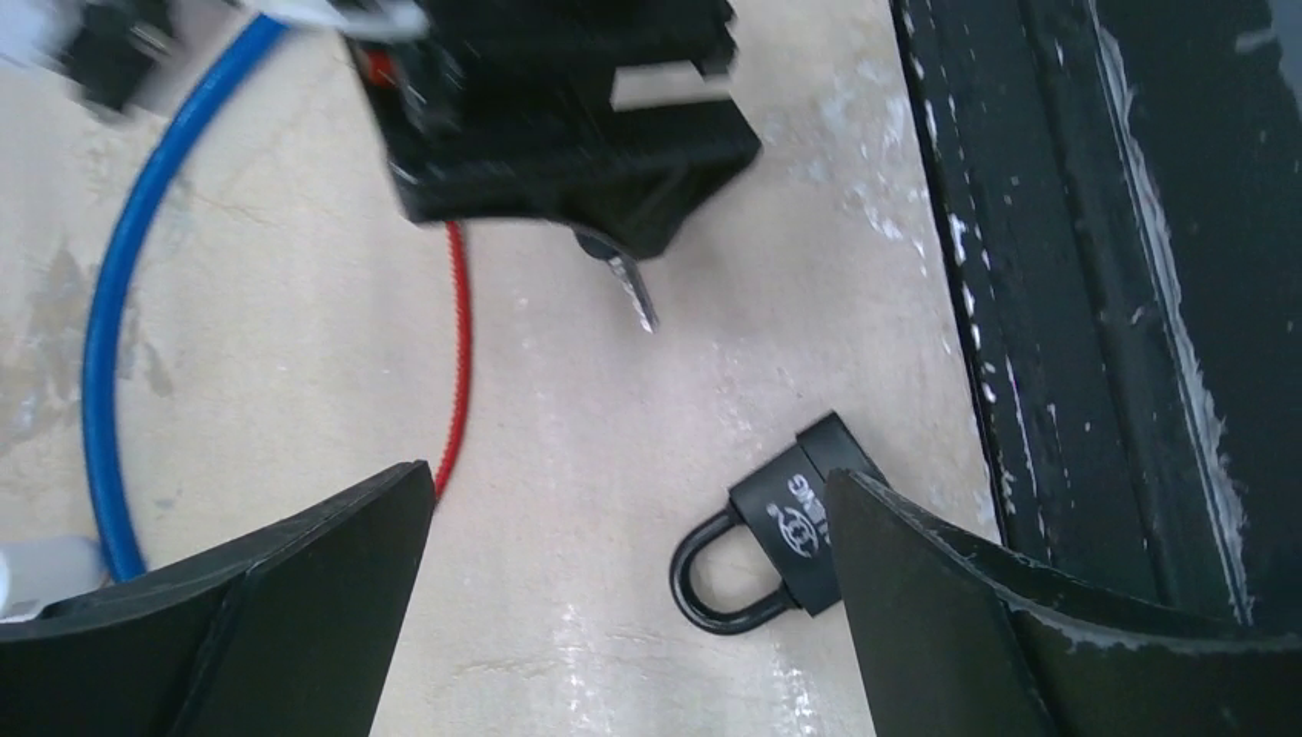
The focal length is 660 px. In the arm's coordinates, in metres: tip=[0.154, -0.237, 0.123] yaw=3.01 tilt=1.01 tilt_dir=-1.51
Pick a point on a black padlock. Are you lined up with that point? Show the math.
Black padlock: at (774, 499)
Going straight down, the gripper lands at: (721, 475)
Error right in the picture ≈ 0.023 m
Error up in the picture ≈ -0.008 m
Picture right, in the arm's axes = (cos(yaw), sin(yaw)) = (cos(3.01), sin(3.01)) = (-0.991, 0.131)
Picture up, in the arm's axes = (-sin(yaw), cos(yaw)) = (-0.131, -0.991)
Move = error right × picture right + error up × picture up = 0.023 × (-0.991, 0.131) + (-0.008) × (-0.131, -0.991) = (-0.022, 0.011) m
Target = tip + move = (0.154, -0.237) + (-0.022, 0.011) = (0.132, -0.226) m
Distance to move = √((-0.022)² + 0.011²) = 0.025 m
Lined up (within 0.02 m)? 0.025 ≥ 0.02, so no
